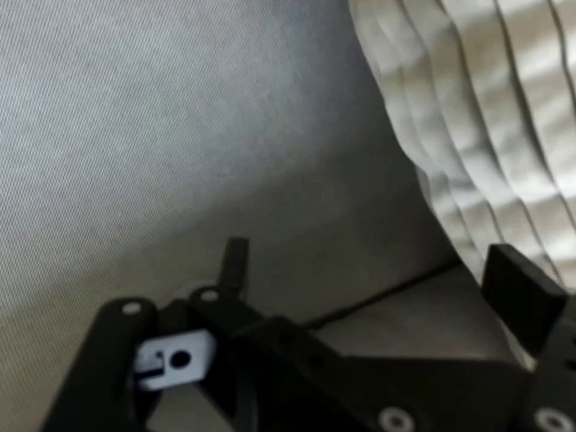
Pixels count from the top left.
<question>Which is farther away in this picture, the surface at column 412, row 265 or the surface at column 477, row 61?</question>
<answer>The surface at column 412, row 265</answer>
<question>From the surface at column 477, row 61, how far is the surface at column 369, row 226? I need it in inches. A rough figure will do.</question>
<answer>~7 in</answer>
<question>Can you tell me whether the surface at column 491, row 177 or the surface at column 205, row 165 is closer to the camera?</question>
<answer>The surface at column 491, row 177</answer>
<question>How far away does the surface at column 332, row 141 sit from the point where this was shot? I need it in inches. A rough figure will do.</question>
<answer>~11 in</answer>
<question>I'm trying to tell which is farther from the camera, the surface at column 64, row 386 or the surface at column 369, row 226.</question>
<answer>The surface at column 369, row 226</answer>
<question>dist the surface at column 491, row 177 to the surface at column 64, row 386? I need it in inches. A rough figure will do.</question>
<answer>~6 in</answer>
